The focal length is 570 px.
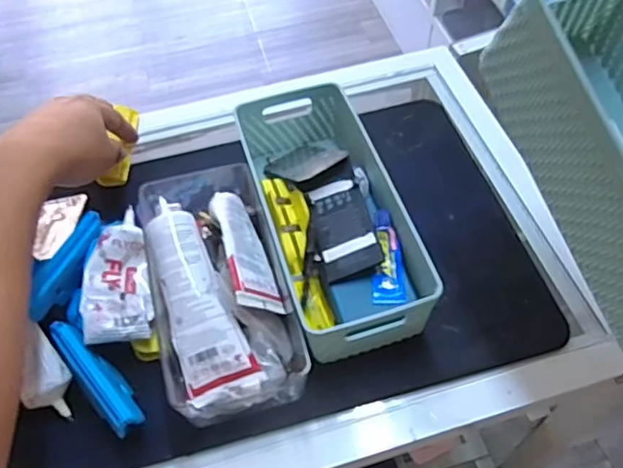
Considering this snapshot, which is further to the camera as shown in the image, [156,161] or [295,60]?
[295,60]

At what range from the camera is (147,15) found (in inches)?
94.69

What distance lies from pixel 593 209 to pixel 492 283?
0.186 metres

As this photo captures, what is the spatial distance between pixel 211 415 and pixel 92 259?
0.513ft

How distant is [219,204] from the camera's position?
47.0 cm

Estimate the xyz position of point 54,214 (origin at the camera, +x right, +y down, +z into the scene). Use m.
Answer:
(-0.234, -0.018, 0.525)

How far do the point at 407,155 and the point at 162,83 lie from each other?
5.907 feet

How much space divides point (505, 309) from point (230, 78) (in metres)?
1.924

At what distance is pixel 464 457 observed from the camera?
2.722ft

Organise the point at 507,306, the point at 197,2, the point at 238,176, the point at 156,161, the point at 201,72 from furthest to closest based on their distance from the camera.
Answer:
the point at 197,2 → the point at 201,72 → the point at 156,161 → the point at 238,176 → the point at 507,306

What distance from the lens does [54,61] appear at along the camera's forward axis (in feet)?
7.519

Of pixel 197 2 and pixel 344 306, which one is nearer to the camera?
pixel 344 306

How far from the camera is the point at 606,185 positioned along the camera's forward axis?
0.929 feet

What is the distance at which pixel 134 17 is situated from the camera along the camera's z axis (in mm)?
2398

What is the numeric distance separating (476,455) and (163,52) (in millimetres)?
1928

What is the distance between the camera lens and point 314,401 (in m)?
0.432

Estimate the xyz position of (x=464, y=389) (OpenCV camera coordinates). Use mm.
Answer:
(115, 117, 429)

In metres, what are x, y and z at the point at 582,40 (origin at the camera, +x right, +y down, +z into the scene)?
(0.178, -0.127, 0.374)

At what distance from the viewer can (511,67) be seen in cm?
32.0

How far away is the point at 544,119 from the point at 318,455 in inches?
10.74

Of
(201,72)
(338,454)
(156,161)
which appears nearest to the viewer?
(338,454)

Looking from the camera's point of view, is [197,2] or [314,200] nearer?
[314,200]

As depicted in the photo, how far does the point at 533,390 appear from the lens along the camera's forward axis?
1.394 ft
